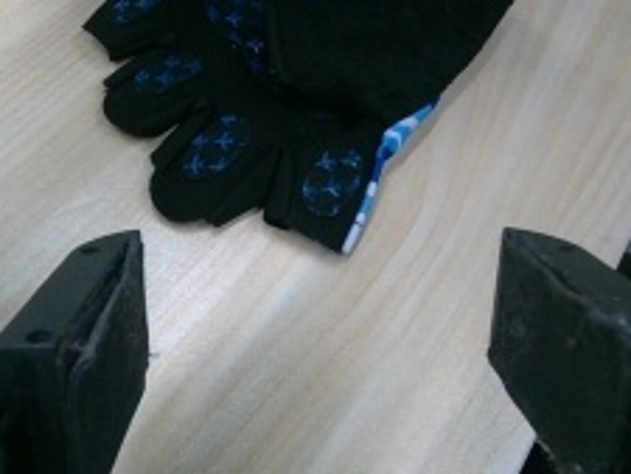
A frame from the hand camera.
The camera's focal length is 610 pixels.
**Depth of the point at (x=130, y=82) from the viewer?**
15.3 cm.

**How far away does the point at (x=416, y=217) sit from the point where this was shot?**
15.9 cm.

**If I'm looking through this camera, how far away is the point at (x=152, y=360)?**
12.8 cm.

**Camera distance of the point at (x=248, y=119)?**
15.3 cm.

